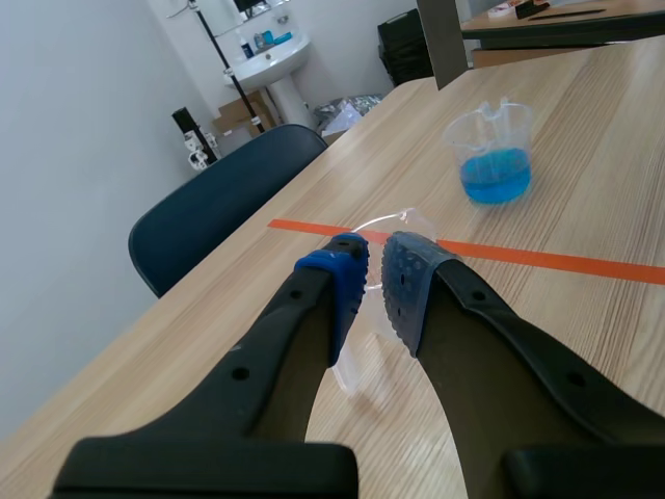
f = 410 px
Going straight from the plate at (442,40) to pixel (330,257) covers 339 millimeters.
A straight line from pixel (312,67) to pixel (513,171) would be 2421 millimeters long.
In this image, the depth of the plate at (442,40) is roughly 382 millimeters.
The range from the camera to pixel (121,395) is 474 millimeters.
Relative to the camera, pixel (312,67) sits at a depth of 2567 millimeters.
Between pixel (283,303) and pixel (513,171), the object deeper in the scene is pixel (513,171).
